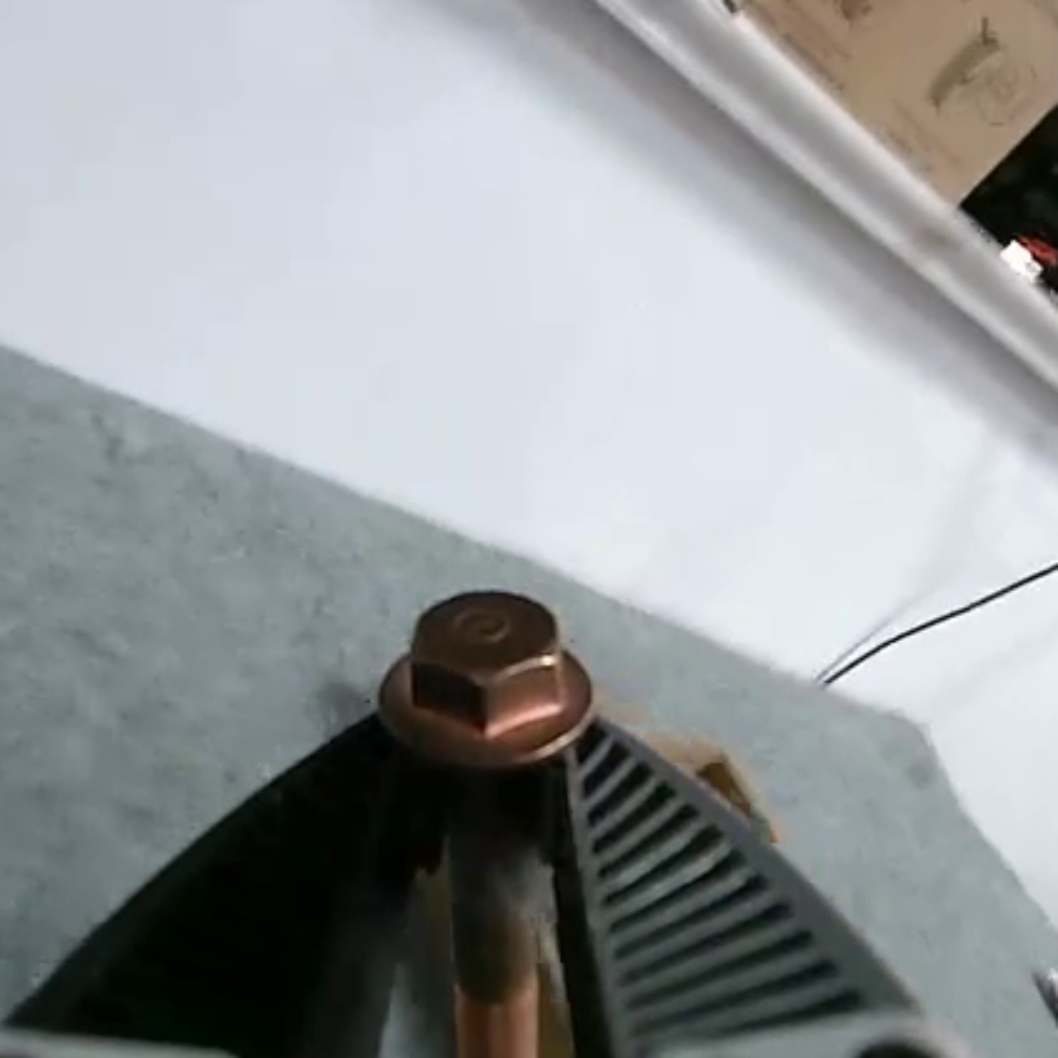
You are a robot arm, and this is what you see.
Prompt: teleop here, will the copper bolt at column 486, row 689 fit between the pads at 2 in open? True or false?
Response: True.

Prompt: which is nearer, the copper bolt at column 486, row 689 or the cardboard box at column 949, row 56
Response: The copper bolt, by the look of it.

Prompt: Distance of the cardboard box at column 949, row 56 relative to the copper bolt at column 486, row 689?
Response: Looks like 21 in.

